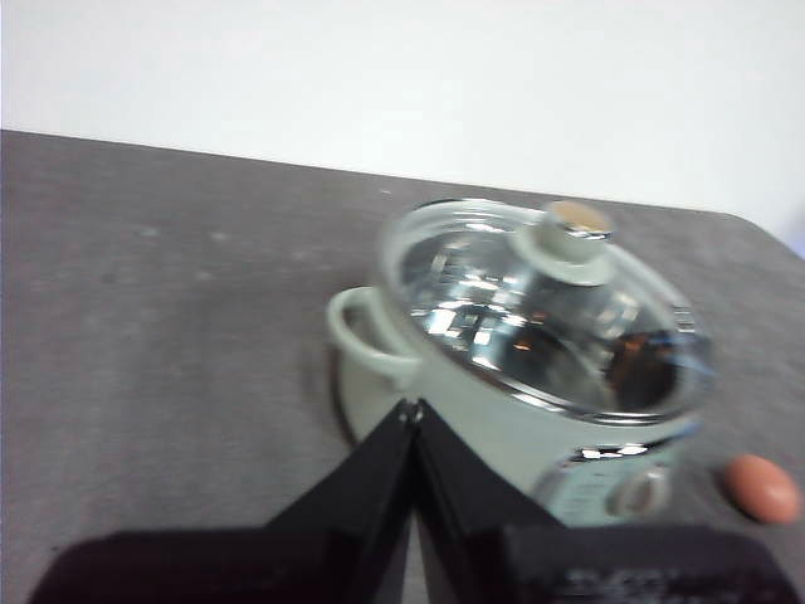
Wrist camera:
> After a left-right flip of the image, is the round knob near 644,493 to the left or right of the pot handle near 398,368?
left
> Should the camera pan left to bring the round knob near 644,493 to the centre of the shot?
no
